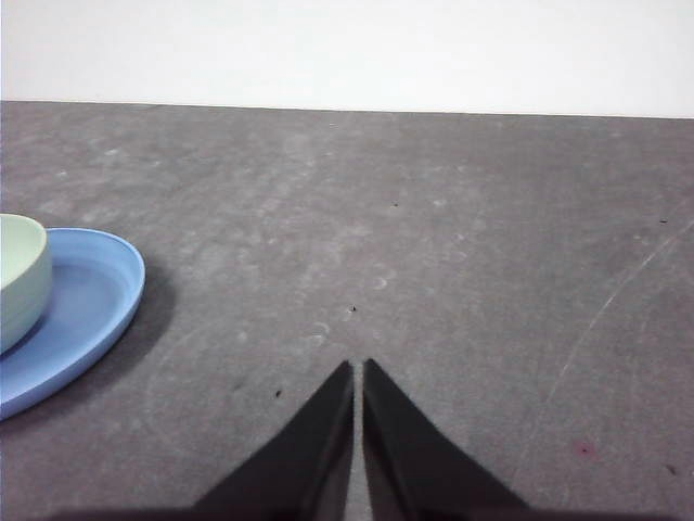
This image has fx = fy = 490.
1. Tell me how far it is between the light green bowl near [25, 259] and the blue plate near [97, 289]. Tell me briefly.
About 5.1 centimeters.
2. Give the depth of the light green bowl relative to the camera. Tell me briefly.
About 33.0 centimeters from the camera.
